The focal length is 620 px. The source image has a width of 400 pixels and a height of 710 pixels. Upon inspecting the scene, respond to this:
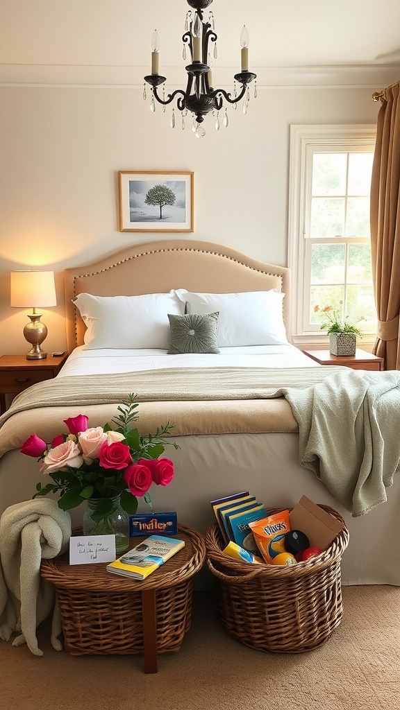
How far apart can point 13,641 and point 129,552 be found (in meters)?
0.54

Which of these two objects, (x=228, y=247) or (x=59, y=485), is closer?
(x=59, y=485)

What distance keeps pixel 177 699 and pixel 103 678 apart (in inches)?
10.0

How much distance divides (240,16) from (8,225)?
2.11 m

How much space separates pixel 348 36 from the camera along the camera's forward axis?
3.72 meters

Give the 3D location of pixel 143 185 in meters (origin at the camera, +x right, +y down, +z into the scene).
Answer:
(-0.41, -1.22, 4.42)

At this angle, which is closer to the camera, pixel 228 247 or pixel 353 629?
pixel 353 629

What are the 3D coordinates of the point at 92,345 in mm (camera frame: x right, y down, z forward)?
(-712, -62, 4086)

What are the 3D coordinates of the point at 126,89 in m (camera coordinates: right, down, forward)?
(-0.51, -1.87, 4.31)

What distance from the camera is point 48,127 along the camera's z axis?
432 cm

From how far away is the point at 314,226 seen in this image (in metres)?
4.65

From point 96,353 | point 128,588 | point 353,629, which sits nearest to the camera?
point 128,588

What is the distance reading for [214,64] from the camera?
13.8 feet

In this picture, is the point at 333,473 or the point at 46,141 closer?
the point at 333,473

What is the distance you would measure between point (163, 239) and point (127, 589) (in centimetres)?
310

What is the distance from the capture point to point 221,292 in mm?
4461

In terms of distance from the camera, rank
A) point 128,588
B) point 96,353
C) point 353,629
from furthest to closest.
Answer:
point 96,353 > point 353,629 > point 128,588

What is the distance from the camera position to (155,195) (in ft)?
14.6

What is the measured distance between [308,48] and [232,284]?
1607mm

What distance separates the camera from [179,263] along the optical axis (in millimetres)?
4434

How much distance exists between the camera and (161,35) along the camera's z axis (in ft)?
11.8

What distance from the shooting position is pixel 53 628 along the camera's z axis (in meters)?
2.07

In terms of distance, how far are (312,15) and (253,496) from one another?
8.70ft
